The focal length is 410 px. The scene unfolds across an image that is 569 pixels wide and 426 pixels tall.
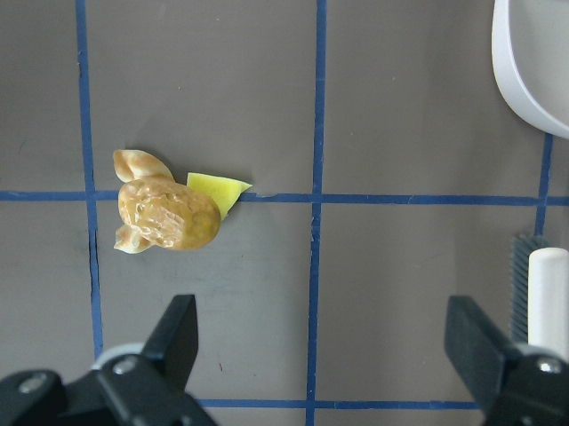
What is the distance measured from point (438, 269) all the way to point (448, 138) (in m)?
0.139

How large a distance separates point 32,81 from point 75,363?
30.2cm

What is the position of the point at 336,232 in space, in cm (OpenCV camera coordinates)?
(5.1, 2.1, 43.5)

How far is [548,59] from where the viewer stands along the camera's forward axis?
0.411m

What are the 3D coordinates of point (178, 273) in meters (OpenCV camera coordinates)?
(-0.118, 0.066, 0.440)

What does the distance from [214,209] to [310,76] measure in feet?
0.545

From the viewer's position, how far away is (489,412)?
0.291ft

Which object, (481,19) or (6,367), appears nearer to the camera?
(481,19)

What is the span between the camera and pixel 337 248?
1.434 feet

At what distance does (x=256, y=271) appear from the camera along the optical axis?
1.443 ft

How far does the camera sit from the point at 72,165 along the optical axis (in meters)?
0.424

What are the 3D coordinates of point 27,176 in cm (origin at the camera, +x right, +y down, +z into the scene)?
(-27.2, -3.7, 42.6)

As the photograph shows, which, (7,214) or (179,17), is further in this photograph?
(7,214)

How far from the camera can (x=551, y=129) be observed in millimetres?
383

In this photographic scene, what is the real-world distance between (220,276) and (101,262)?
127mm

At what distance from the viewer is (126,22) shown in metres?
0.404

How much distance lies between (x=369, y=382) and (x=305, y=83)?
0.328 meters

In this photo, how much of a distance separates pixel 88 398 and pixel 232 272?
34.7 cm

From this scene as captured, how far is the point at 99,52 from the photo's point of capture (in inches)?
16.10

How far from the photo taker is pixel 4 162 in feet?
1.394
